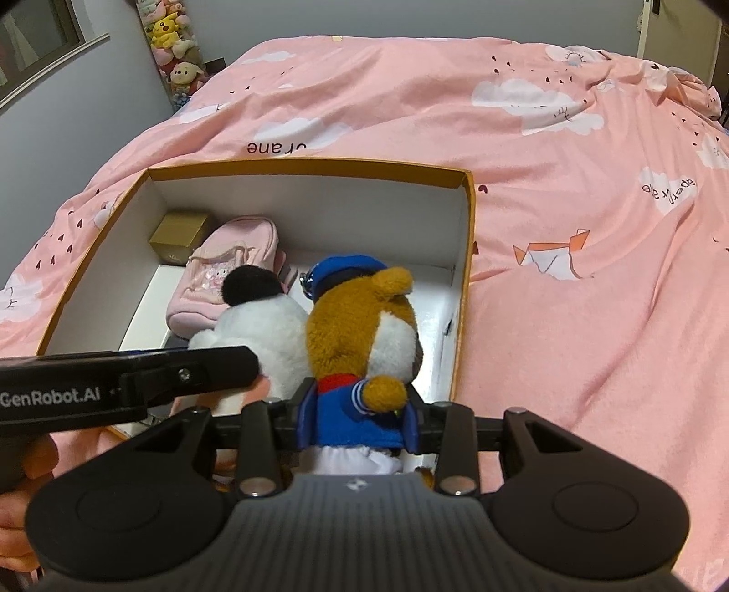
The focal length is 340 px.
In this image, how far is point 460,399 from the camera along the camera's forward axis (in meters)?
0.22

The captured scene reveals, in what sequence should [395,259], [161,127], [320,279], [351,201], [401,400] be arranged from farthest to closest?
[161,127], [395,259], [351,201], [320,279], [401,400]

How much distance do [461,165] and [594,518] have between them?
1.204 ft

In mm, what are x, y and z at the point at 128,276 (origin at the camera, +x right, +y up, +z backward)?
(-221, 30, -275)

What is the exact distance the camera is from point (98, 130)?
111.1 centimetres

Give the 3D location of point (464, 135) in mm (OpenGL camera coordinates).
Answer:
(133, 214, -375)

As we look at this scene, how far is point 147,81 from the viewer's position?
1328 mm

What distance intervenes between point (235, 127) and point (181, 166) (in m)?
0.22

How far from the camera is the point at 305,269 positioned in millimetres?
318

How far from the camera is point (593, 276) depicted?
0.731ft

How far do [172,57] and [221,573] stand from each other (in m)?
2.14

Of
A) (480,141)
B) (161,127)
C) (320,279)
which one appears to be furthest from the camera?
(161,127)

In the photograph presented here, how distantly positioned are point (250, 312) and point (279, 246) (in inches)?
6.93

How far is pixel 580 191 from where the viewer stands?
328mm

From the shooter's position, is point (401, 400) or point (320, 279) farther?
point (320, 279)

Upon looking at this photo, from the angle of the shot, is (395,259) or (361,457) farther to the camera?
(395,259)

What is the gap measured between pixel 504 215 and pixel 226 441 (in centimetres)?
31.6

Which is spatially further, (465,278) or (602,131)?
(602,131)

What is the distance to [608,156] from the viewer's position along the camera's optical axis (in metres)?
0.36

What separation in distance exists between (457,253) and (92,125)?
1753mm

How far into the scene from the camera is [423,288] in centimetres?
29.1

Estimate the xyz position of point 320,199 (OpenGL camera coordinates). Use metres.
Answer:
(-0.030, 0.085, -0.261)

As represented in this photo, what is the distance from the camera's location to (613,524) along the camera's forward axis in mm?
37
